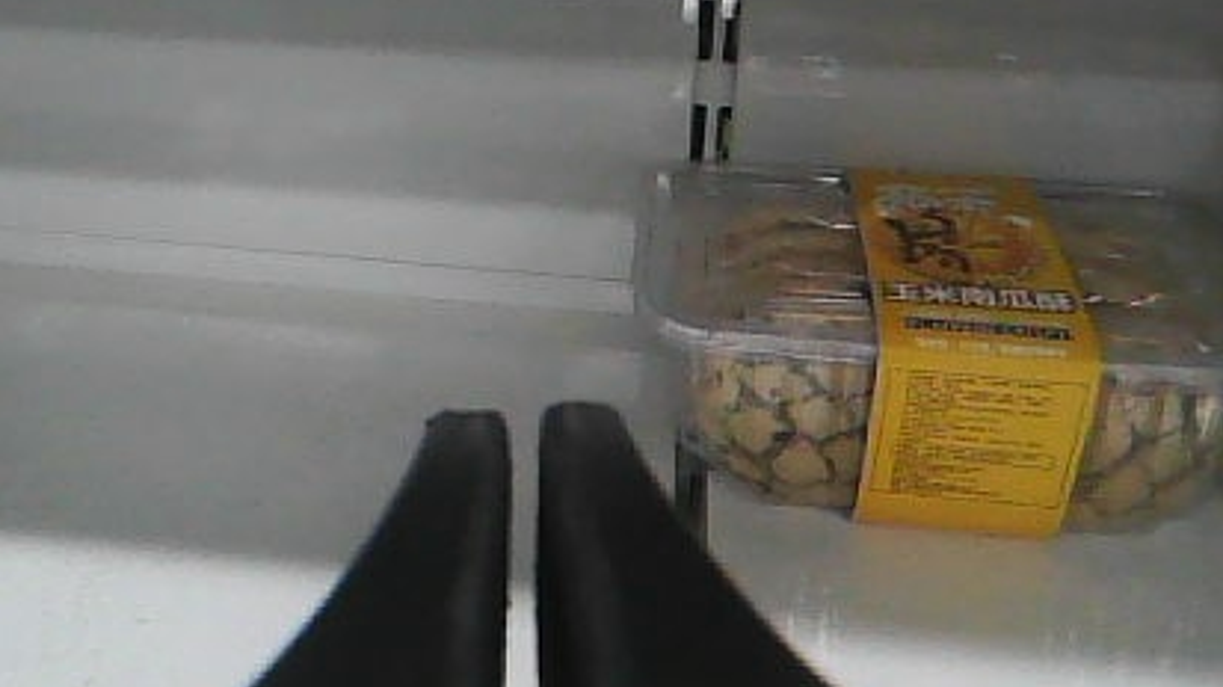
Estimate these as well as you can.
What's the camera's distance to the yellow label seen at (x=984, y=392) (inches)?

around 19.7 inches

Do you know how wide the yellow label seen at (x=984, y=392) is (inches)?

around 2.8 inches

